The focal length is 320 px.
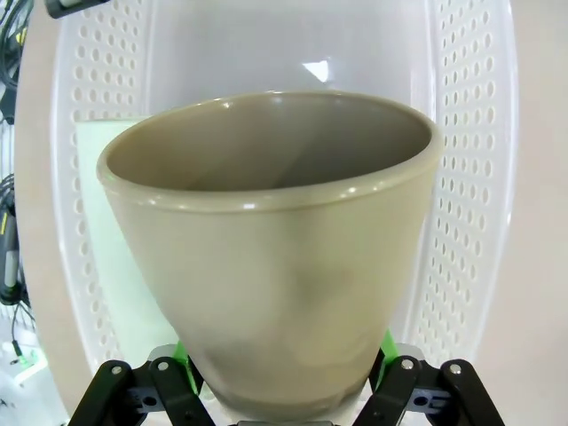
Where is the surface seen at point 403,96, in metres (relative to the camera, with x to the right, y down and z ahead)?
(0.074, -0.081, 0.183)

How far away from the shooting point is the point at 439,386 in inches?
3.39

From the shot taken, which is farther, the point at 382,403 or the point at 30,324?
the point at 30,324

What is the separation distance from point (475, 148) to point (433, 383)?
10.7cm

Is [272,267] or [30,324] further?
[30,324]

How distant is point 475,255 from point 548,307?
14.7cm

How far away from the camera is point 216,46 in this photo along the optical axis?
19.1cm

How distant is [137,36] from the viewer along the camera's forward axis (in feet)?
0.562

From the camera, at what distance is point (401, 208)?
61 mm

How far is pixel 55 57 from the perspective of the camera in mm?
204

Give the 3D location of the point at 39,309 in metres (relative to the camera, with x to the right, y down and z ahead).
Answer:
(-0.250, 0.085, 0.253)

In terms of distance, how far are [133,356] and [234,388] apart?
0.102 meters

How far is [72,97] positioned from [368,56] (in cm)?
17.3

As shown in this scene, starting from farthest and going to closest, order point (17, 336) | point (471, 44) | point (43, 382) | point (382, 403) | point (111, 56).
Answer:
point (17, 336)
point (43, 382)
point (111, 56)
point (471, 44)
point (382, 403)

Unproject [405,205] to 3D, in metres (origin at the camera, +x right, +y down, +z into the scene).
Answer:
(0.024, -0.004, 0.061)

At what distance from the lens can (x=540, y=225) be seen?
18.3cm

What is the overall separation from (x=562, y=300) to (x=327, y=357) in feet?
0.801

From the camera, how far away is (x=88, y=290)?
0.511ft

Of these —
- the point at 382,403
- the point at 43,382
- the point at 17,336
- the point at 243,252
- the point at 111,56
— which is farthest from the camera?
the point at 17,336

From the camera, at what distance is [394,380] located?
8.8 cm

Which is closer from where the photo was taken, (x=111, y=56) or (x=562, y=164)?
(x=111, y=56)

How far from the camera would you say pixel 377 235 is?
61 millimetres

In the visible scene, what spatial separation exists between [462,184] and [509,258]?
0.093 meters
